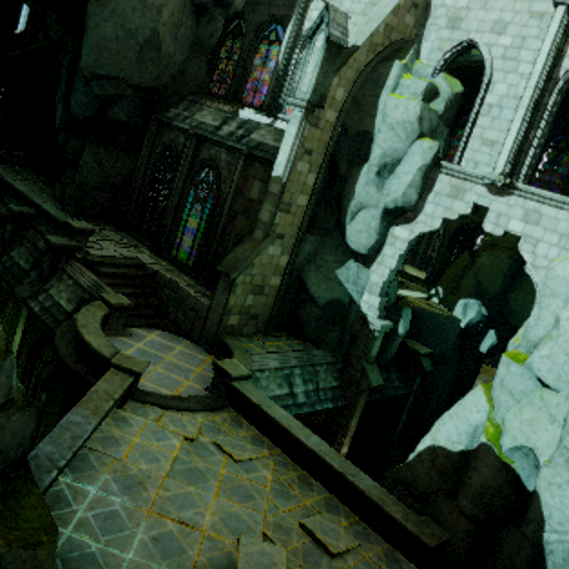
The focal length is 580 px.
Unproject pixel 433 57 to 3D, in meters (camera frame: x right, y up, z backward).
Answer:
(5.71, 8.88, -21.94)

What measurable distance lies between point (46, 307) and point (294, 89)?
40.0ft

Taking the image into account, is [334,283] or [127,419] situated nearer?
[127,419]

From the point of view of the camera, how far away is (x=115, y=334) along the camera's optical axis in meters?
20.2

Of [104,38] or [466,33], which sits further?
[104,38]

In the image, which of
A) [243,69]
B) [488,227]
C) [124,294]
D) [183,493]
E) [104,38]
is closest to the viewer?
[183,493]

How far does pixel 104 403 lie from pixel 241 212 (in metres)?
10.5

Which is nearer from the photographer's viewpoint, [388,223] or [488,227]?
[488,227]

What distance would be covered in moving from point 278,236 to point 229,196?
2.96 metres

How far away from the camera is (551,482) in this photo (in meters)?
12.4

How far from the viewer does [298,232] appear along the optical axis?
2226 cm

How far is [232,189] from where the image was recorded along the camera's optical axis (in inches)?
898

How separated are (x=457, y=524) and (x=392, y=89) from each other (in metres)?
14.9

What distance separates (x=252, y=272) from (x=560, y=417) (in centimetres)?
1134

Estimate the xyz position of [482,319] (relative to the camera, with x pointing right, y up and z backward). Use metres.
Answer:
(11.24, -1.78, -34.48)

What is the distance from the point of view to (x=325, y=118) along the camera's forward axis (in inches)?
818

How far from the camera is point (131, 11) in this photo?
23.6 meters

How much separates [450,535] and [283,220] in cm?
1141

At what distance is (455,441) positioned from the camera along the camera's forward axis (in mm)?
15286

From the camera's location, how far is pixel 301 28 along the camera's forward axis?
26.1 m

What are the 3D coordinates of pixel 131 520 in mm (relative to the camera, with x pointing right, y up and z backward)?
(-3123, -4652, -12064)

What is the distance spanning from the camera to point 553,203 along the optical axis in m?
18.9

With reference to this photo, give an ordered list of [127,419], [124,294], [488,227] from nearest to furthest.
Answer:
[127,419] < [488,227] < [124,294]
